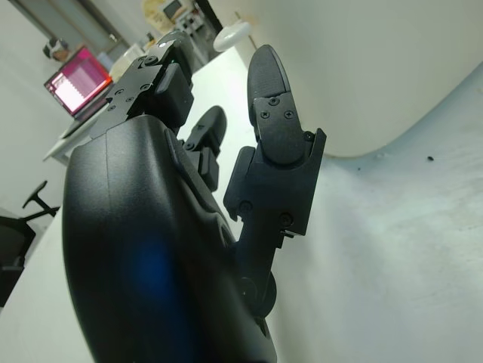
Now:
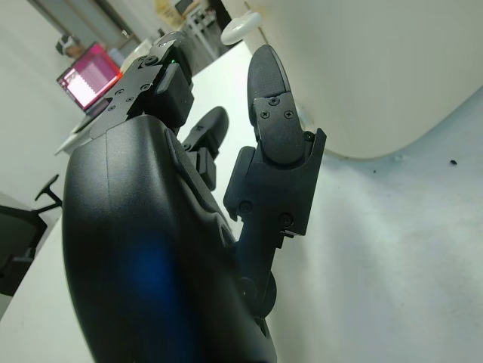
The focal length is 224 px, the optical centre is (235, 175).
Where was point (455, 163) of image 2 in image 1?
[432, 159]
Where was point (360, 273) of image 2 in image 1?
[348, 263]
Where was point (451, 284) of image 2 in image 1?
[431, 270]
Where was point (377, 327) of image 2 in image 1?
[365, 312]
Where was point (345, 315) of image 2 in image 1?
[335, 303]
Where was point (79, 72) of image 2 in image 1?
[67, 76]
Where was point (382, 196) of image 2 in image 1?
[366, 191]
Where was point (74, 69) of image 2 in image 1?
[62, 74]
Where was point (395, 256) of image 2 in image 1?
[380, 246]
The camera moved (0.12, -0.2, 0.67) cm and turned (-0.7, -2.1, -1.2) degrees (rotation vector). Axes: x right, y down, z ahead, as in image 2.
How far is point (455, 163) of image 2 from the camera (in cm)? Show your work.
In image 1: (432, 159)
Lens distortion: small
Without the rotation = (432, 159) rotated by (0.7, 2.1, 1.2) degrees = (448, 160)
Shift in x = 448 - 455 = -7 px, too small to triangulate
Depth: about 12.4 cm
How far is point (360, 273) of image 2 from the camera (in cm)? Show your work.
In image 1: (348, 263)
Lens distortion: small
Without the rotation = (348, 263) rotated by (0.7, 2.1, 1.2) degrees = (356, 264)
Shift in y = 264 - 273 = -9 px, too small to triangulate
Depth: about 11.9 cm
